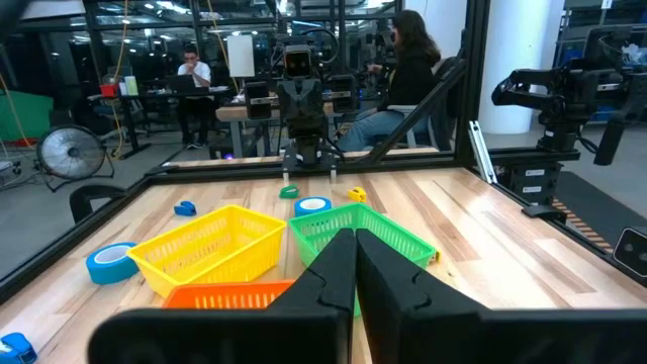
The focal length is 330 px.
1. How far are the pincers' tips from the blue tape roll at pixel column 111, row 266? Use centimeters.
40.5 centimeters.
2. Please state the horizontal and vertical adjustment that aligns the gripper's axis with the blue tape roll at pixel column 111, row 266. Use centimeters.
Left 27.4 centimeters and down 17.4 centimeters.
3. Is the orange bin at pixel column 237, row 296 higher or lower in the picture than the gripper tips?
Lower.
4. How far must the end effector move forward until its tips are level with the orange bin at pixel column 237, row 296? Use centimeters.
14.7 centimeters.
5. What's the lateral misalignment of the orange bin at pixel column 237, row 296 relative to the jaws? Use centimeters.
Left 9.1 centimeters.
